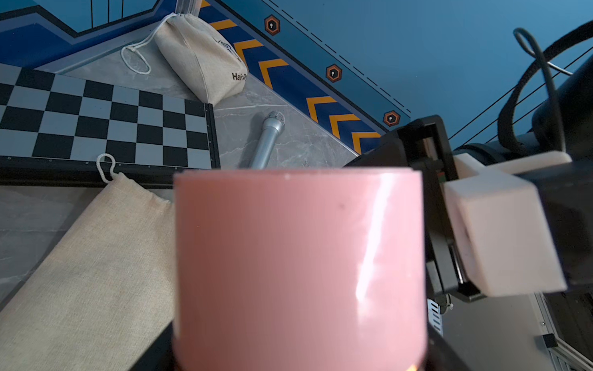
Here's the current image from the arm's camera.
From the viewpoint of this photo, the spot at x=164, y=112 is 45 centimetres away.
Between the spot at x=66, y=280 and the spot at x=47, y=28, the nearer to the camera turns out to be the spot at x=66, y=280.
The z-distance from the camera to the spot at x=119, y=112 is 41 centimetres.
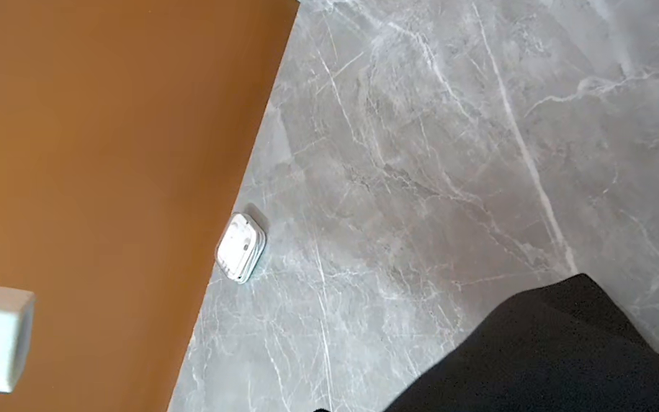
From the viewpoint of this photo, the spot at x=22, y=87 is 48 centimetres away.
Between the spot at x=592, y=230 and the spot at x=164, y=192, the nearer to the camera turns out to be the spot at x=592, y=230.
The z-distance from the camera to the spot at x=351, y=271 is 41 centimetres.
